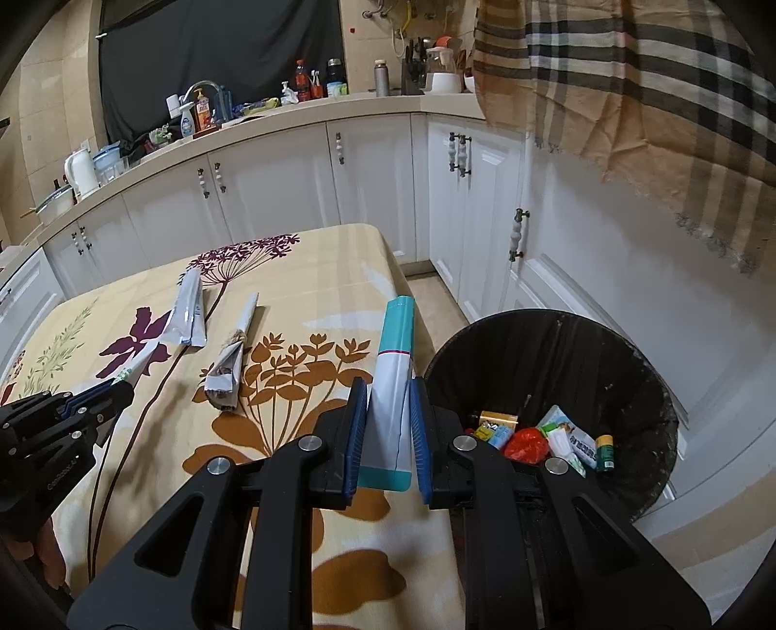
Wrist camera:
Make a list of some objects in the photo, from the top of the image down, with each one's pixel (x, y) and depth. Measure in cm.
- silver thermos bottle: [380, 70], 107.4 cm
- red sauce bottle: [301, 81], 113.5 cm
- orange soap bottle: [203, 114], 107.2 cm
- white plastic wrapper: [185, 325], 22.1 cm
- black trash can: [523, 363], 34.0 cm
- white plastic wrapper: [221, 384], 16.7 cm
- red plastic bag: [528, 445], 27.7 cm
- green battery: [605, 455], 25.1 cm

